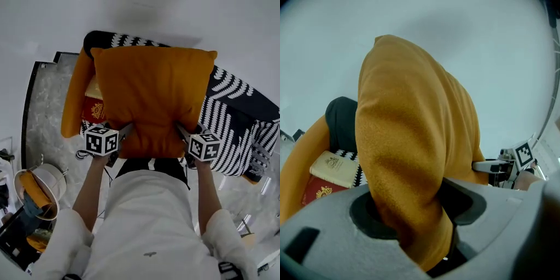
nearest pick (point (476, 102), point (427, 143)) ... point (427, 143)
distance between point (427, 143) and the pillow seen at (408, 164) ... 2.3 centimetres
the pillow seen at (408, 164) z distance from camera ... 5.8 centimetres
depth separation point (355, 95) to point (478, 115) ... 21.1 centimetres
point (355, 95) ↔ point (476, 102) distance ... 75.3 centimetres
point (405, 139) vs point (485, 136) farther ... point (485, 136)
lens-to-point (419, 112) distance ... 6.2 centimetres
